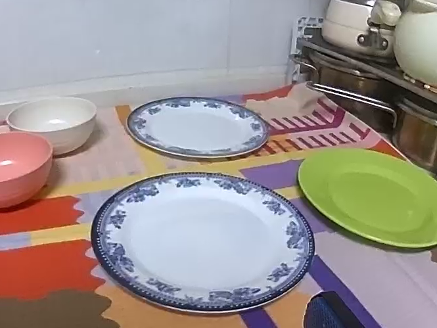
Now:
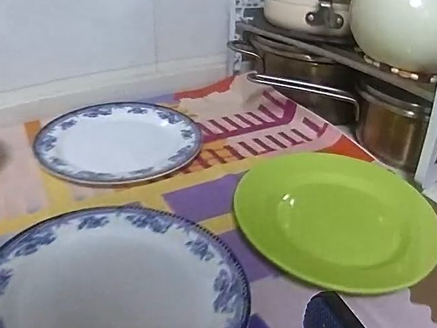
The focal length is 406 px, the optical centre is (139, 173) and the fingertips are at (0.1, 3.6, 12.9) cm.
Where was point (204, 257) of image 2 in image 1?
[277, 212]
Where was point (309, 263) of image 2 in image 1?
[356, 225]
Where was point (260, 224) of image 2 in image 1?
[318, 196]
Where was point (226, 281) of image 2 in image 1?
[295, 229]
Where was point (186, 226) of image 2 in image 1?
[262, 190]
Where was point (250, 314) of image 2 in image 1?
[313, 253]
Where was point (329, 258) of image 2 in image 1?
[371, 224]
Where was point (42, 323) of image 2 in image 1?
[153, 250]
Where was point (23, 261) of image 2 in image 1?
[134, 206]
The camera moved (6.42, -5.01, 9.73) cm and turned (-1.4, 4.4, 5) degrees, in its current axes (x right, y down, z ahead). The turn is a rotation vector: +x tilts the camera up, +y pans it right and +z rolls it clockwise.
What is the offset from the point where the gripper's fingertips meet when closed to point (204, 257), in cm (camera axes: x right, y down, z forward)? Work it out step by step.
Match in image 1: (277, 212)
Lens distortion: small
Without the rotation = (277, 212) rotated by (1.4, -4.4, -5) degrees = (245, 191)
Parallax in y = 191 − 257 = -66 px
Pixels from centre = 191 − 173 = 18 px
Depth = (focal length × move down − pixels from centre × move ahead) ÷ parallax = (406 × (-5.01) − 18 × 9.73) ÷ (-66) = (-2034.06 − 175.14) ÷ (-66) = -2209.2 ÷ (-66) = 33.5 cm
Right of the camera ≈ 5.4 cm
Down from the camera ≈ 7.1 cm
Offset = (right, down, depth) − fingertips = (5.4, 7.1, 33.5) − (0.1, 3.6, 12.9) = (5.3, 3.5, 20.6) cm
If I closed now, would that point be between the fingertips? no
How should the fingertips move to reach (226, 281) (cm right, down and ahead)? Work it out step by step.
Match in image 1: (295, 229)
Lens distortion: noticeable, but triangulation still works here
Without the rotation = (295, 229) rotated by (1.4, -4.4, -5) degrees = (264, 206)
Parallax in y = 206 − 281 = -75 px
Pixels from centre = 206 − 173 = 33 px
Depth = (focal length × move down − pixels from centre × move ahead) ÷ parallax = (406 × (-5.01) − 33 × 9.73) ÷ (-75) = (-2034.06 − 321.09) ÷ (-75) = -2355.15 ÷ (-75) = 31.4 cm
Right of the camera ≈ 7.0 cm
Down from the camera ≈ 8.7 cm
Offset = (right, down, depth) − fingertips = (7.0, 8.7, 31.4) − (0.1, 3.6, 12.9) = (6.9, 5.1, 18.5) cm
If I closed now, would that point be between the fingertips? no
